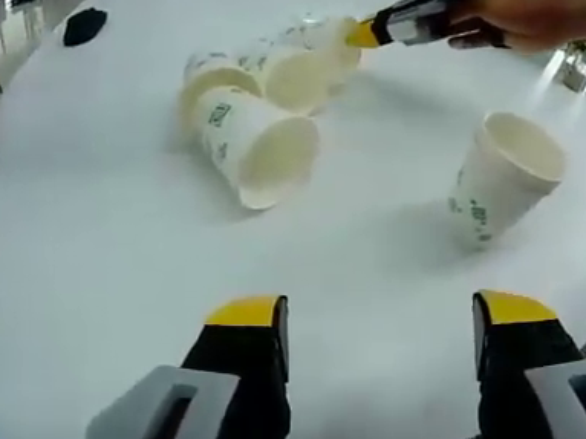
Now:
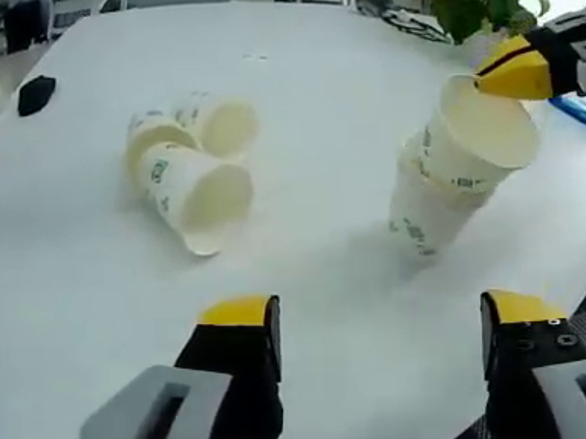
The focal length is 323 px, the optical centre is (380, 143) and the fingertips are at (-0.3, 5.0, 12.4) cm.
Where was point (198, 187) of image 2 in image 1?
[262, 138]
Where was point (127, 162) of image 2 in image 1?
[181, 102]
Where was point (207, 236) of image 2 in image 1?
[264, 189]
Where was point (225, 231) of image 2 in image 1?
[284, 187]
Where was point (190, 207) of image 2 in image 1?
[250, 157]
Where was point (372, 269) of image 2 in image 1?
[429, 246]
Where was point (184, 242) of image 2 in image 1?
[237, 193]
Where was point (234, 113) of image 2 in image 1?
[306, 66]
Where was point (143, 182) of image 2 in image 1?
[195, 124]
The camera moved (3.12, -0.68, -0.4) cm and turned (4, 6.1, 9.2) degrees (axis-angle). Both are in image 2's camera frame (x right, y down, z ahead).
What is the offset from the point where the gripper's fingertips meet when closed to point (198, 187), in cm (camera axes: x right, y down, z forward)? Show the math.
In image 1: (262, 138)
Lens distortion: too large to triangulate
Estimated depth: about 18.9 cm
Right of the camera: about -12.1 cm
Down from the camera: about 2.9 cm
Offset = (right, down, depth) - fingertips = (-12.1, 2.9, 18.9) - (-0.3, 5.0, 12.4) = (-11.8, -2.1, 6.5) cm
Is that point where the fingertips would close? no
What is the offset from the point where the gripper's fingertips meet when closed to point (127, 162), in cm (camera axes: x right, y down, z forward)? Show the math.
In image 1: (181, 102)
Lens distortion: too large to triangulate
Estimated depth: about 20.4 cm
Right of the camera: about -20.7 cm
Down from the camera: about 1.6 cm
Offset = (right, down, depth) - fingertips = (-20.7, 1.6, 20.4) - (-0.3, 5.0, 12.4) = (-20.4, -3.4, 8.0) cm
Is that point where the fingertips would close? no
